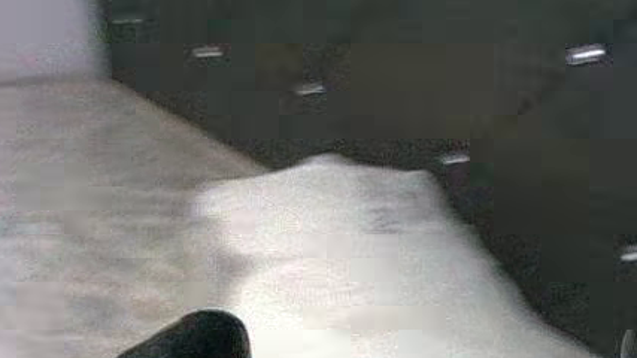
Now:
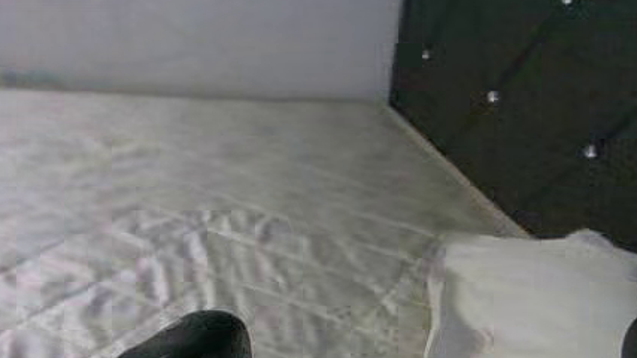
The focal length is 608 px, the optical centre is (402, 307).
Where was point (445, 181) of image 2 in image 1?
[184, 142]
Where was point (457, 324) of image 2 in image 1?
[227, 258]
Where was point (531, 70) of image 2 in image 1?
[238, 19]
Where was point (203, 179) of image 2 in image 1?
out of view
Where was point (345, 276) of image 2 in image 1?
[106, 251]
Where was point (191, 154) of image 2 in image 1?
out of view
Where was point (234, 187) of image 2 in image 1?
out of view
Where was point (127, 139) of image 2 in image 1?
out of view
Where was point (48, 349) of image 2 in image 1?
out of view
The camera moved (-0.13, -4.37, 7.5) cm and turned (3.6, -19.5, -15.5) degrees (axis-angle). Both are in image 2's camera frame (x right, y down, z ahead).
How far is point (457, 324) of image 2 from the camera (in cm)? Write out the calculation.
Match in image 1: (227, 258)
Lens distortion: small
With the camera's turn undone = (227, 258) rotated by (-3.6, 19.5, 15.5) degrees = (450, 281)
Parallax in y = 281 − 324 = -43 px
Pixels from centre = 281 − 307 = -26 px
Depth = (focal length × move down − pixels from centre × move ahead) / parallax = (608 × (-4.37) − (-26) × 7.5) / (-43) = (-2656.96 − (-195)) / (-43) = -2461.96 / (-43) = 57.3 cm
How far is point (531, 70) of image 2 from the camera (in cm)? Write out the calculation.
Match in image 1: (238, 19)
Lens distortion: small
With the camera's turn undone = (238, 19) rotated by (-3.6, 19.5, 15.5) degrees = (522, 63)
Parallax in x = 522 − 531 = -9 px, too small to triangulate
Depth ≈ 93.7 cm
